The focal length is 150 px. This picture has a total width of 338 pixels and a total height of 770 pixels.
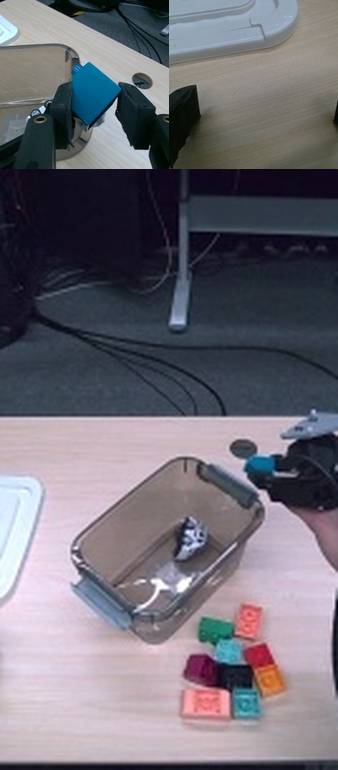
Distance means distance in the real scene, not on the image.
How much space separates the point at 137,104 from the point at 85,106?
31mm

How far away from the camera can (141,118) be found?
2.85 inches

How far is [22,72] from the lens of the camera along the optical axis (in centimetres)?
26.6

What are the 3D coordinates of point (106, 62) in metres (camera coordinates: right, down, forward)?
(0.058, -0.058, 0.400)

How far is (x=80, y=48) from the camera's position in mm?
425

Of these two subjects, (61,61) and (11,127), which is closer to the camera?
(61,61)

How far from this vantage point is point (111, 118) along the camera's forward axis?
30.9 cm

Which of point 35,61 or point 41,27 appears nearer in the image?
point 35,61

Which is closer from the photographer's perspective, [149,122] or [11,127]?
[149,122]

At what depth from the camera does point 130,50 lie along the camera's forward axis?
433 mm

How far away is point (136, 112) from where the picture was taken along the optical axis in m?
0.074

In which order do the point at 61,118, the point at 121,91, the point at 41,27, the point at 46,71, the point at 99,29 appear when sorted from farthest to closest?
the point at 99,29, the point at 41,27, the point at 46,71, the point at 121,91, the point at 61,118

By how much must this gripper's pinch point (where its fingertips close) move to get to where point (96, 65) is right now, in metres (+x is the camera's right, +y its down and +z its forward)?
(0.024, -0.056, 0.278)

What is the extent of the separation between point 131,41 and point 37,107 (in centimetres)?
132.5

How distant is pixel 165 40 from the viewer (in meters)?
1.483

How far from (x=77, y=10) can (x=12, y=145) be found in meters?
1.826

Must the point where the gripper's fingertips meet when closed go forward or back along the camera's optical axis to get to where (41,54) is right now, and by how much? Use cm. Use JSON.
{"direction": "forward", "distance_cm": 12.8}

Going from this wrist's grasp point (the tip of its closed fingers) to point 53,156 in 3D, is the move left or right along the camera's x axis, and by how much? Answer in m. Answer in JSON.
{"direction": "left", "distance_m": 0.018}

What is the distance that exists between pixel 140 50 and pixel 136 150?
1248 mm

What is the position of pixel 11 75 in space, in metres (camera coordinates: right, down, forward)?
(-0.129, -0.017, 0.268)

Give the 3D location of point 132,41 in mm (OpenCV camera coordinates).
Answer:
(453, -408, 1442)

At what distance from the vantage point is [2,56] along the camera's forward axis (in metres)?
0.234

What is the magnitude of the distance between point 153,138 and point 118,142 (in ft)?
0.747

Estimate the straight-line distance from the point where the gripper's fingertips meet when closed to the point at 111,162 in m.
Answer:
0.200

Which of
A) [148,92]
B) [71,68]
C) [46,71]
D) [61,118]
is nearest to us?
[61,118]

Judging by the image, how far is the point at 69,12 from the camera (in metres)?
1.646

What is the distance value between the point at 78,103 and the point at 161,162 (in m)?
0.051
